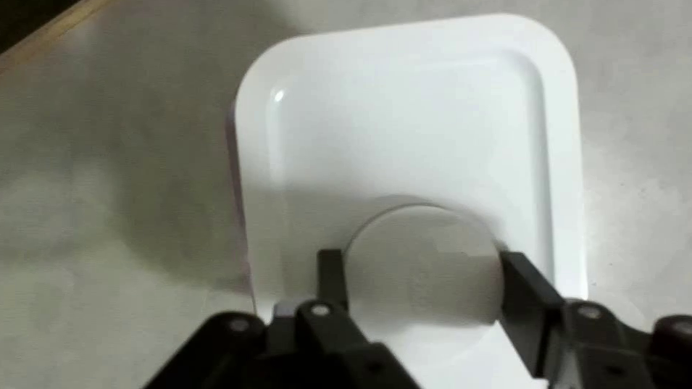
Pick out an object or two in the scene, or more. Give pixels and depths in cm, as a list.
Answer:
- button (423, 272): 16.3 cm
- white lid (401, 127): 17.2 cm

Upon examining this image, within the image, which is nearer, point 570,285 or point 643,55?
point 570,285

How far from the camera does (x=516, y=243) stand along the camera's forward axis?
173 mm

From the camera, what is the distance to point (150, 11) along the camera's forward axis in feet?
1.079

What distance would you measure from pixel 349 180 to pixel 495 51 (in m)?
0.061

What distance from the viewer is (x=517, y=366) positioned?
17.4cm

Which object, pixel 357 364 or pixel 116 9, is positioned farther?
pixel 116 9

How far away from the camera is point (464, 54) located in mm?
171

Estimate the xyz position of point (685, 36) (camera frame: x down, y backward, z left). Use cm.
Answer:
(-9.9, -34.8, -21.4)

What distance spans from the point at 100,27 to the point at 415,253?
10.56 inches

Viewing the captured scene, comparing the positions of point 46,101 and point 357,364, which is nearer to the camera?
point 357,364

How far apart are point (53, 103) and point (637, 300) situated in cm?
41.4

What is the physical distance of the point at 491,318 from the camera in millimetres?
163

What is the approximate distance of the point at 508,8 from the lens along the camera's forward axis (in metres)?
0.339

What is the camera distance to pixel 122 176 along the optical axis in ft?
1.129

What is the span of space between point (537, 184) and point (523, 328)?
0.050 meters

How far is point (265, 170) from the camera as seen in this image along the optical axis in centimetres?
16.9

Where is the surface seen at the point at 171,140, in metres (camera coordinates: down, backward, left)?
(-0.034, -0.342, 0.113)
